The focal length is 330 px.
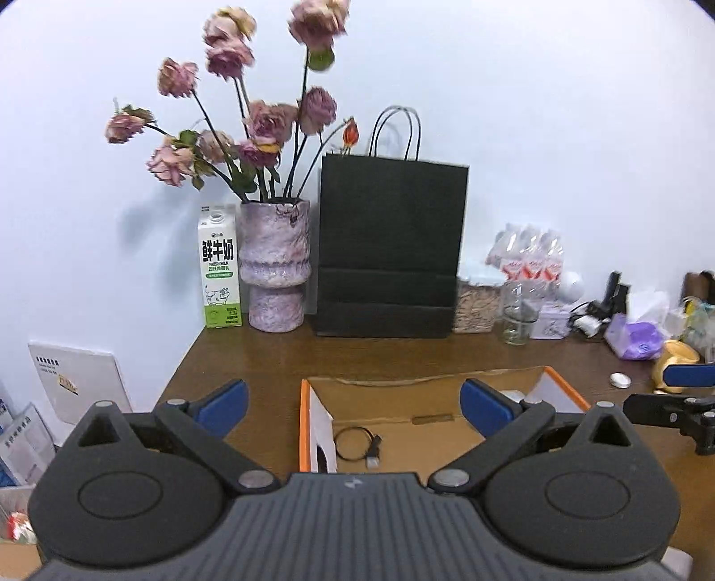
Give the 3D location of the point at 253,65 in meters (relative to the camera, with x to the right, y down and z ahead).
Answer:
(-0.206, -0.471, 0.531)

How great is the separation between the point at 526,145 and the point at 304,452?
2.400 feet

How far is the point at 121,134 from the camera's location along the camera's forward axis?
0.39 meters

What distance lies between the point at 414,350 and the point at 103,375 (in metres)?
0.87

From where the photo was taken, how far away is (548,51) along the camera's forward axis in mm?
527

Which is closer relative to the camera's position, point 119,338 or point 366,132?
point 366,132

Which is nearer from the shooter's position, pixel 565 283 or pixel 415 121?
pixel 415 121

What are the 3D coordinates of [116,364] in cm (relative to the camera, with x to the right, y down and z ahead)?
(-67.2, 18.2, 75.1)

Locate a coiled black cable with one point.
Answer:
(358, 443)

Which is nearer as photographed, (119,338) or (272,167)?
(272,167)

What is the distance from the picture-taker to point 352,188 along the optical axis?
1.791 ft

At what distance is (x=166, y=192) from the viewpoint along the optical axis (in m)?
0.61

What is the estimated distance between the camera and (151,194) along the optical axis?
0.61 metres

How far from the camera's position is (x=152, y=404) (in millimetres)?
805

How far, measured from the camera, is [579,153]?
62.4 cm

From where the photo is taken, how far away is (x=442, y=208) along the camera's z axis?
1.822 feet

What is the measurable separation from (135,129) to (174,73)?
0.12m

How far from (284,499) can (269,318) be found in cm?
57.9
